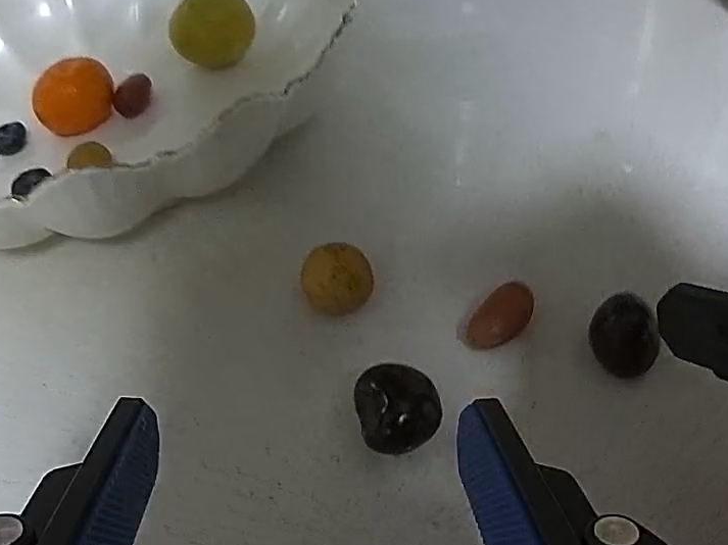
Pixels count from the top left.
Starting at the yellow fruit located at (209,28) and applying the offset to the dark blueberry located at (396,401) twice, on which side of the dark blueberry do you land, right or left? right
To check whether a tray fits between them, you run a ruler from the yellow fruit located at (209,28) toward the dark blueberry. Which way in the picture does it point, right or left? right
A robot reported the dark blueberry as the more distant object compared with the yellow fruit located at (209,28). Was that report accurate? no
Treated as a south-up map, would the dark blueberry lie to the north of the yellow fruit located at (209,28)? yes
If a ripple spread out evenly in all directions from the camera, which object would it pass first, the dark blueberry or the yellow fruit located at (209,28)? the dark blueberry
